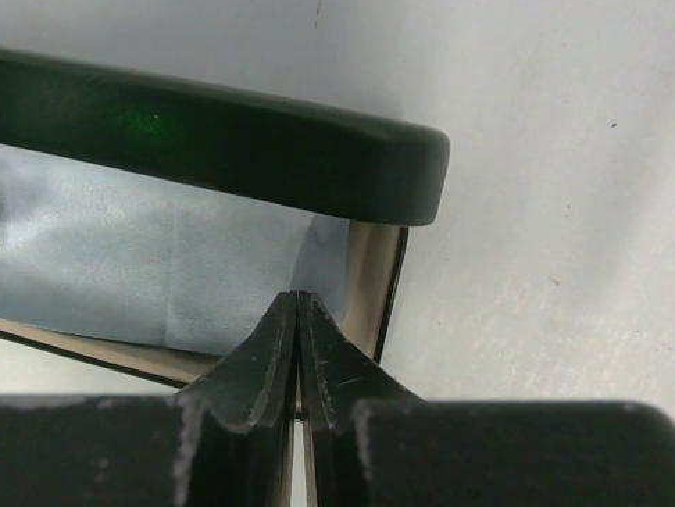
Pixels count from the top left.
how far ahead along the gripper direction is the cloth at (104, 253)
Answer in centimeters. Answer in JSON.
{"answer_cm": 2.2}
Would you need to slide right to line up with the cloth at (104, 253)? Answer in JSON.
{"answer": false}
